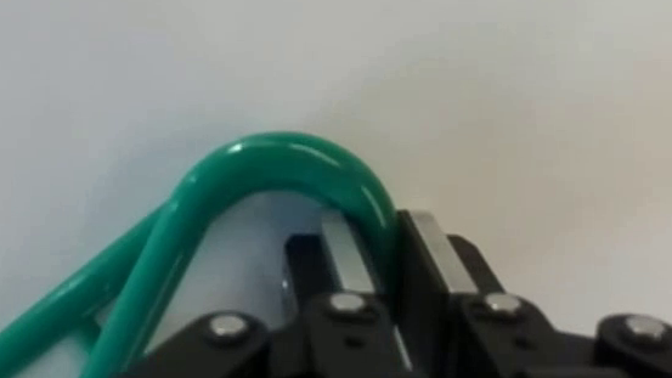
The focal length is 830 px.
Operator: Estimate the camera's range to point <413, 214>.
Robot: Around 171 millimeters.
Operator: Estimate the camera's range to point <661, 99>.
Robot: Around 180 millimeters.
Operator: Estimate the camera's range to point <571, 340>.
Robot: Around 129 millimeters.
Operator: Estimate the camera's range to point <201, 49>.
Robot: Around 166 millimeters.
Operator: Estimate the camera's range to point <397, 247>.
Robot: Around 169 millimeters.
